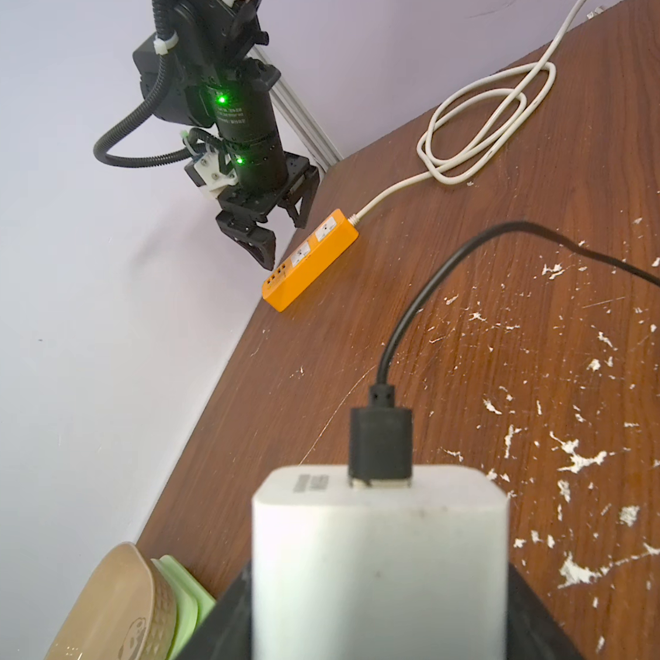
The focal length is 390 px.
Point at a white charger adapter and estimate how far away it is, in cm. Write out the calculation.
Location: (379, 548)
Edge pixels: (253, 565), (507, 565)
Span in pixels = 507 − 253 = 254 px
Physical span ≈ 4.3 cm
Depth = focal length × physical span ÷ span in pixels = 390 × 4.3 ÷ 254 = 6.6 cm
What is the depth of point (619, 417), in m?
0.23
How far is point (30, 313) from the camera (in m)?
0.45
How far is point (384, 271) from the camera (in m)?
0.46
